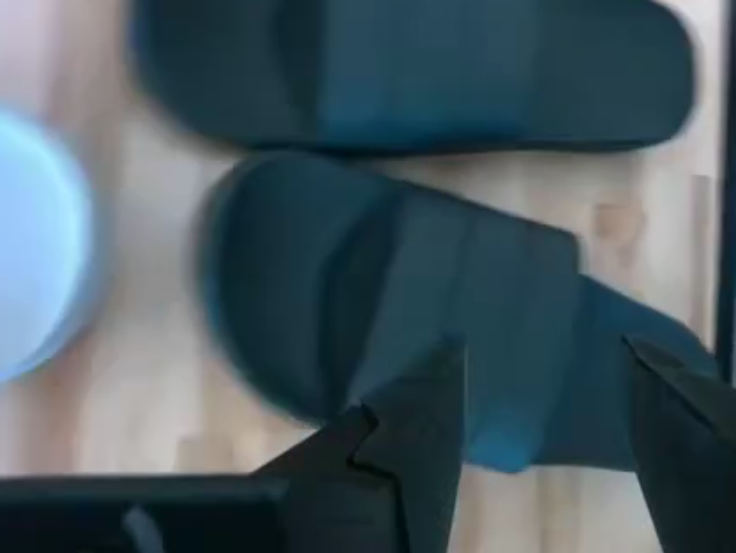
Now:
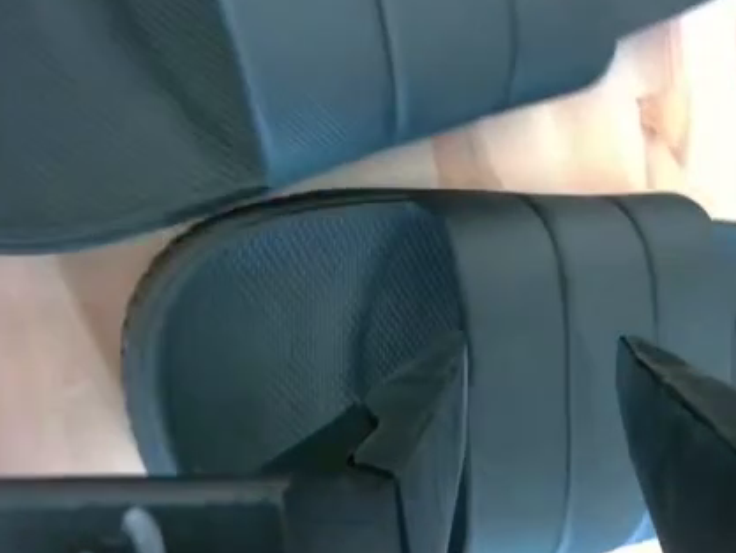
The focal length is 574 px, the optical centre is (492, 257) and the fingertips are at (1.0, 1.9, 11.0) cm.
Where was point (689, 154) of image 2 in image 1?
[634, 259]
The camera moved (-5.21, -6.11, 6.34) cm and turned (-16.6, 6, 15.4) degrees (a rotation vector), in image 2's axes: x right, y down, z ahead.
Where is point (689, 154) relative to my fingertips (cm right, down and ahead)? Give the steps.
Same point in image 1: (634, 259)
Lens distortion: small
Without the rotation = (634, 259) rotated by (16.6, -6, -15.4) degrees = (550, 60)
Shift in x = 550 − 689 = -139 px
Pixels from centre = 550 − 492 = 58 px
Depth = (focal length × move right − pixels from centre × move ahead) ÷ shift = (574 × (-5.21) − 58 × 6.34) ÷ (-139) = (-2990.54 − 367.72) ÷ (-139) = -3358.26 ÷ (-139) = 24.2 cm
Right of the camera = (x − centre x) × depth ÷ focal length = (689 − 492) × 24.2 ÷ 574 = 8.3 cm
Down from the camera = (y − centre y) × depth ÷ focal length = (154 − 257) × 24.2 ÷ 574 = -4.3 cm
From the fingertips = (right, down, depth) − fingertips = (8.3, -4.3, 24.2) − (1.0, 1.9, 11.0) = (7.3, -6.2, 13.2) cm
Is that point where the fingertips would close? no
